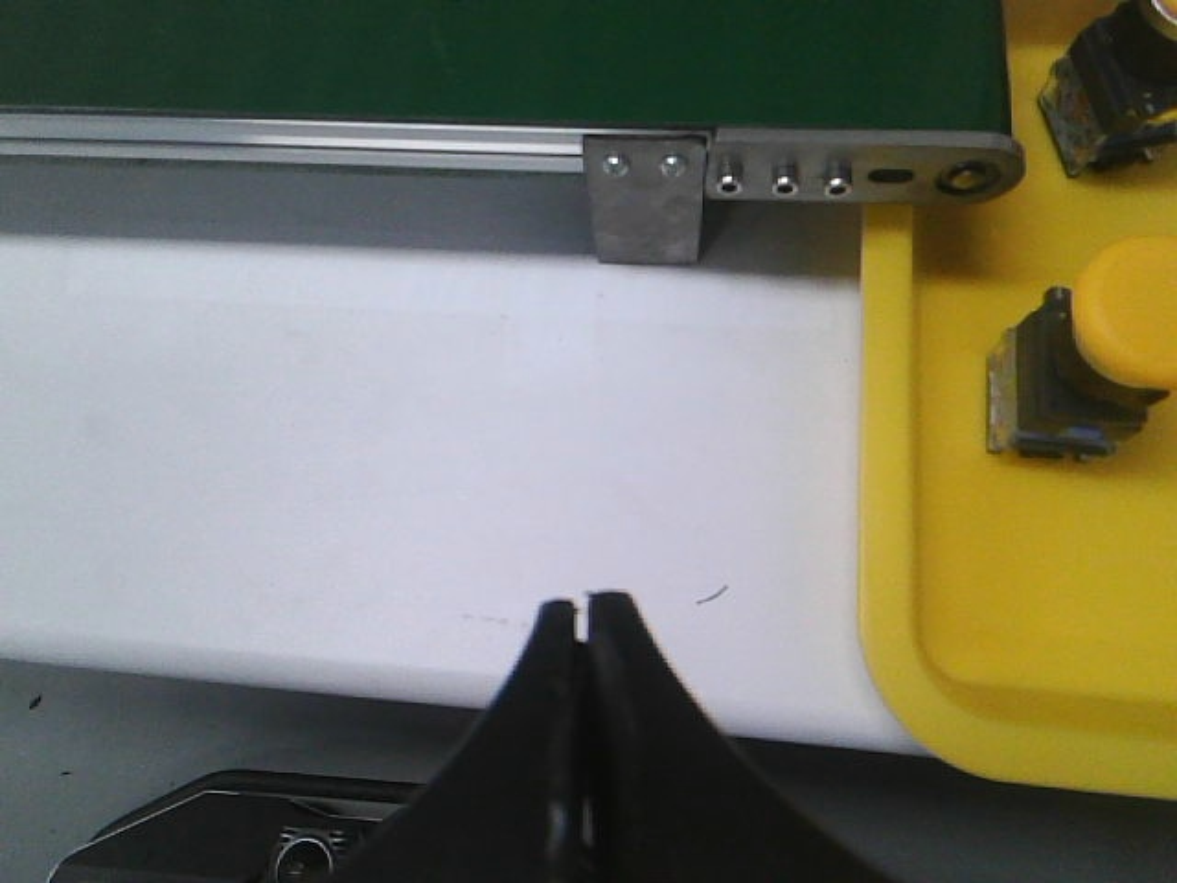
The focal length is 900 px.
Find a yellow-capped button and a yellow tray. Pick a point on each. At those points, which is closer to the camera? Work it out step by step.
Yellow-capped button: at (1126, 295), depth ≈ 20.7 cm
Yellow tray: at (1019, 578), depth ≈ 26.1 cm
Depths: 20.7 < 26.1
Answer: yellow-capped button
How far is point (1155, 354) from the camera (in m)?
0.203
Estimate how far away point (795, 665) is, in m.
0.260
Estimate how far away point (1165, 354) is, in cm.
20.3
